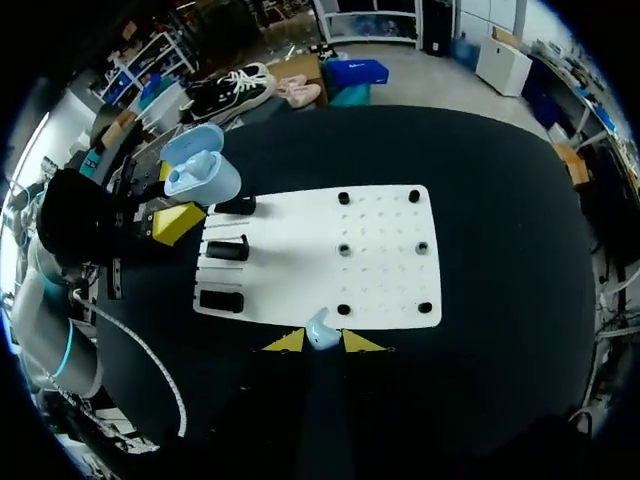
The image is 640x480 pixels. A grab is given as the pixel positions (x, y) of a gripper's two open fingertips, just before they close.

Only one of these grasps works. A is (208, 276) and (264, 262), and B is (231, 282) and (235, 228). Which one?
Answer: B

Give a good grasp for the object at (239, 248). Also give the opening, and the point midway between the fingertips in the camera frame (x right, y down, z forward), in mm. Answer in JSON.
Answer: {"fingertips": [[232, 271], [236, 238]], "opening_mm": 42, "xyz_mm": [-109, 4, 238]}

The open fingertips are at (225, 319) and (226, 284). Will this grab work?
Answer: Yes

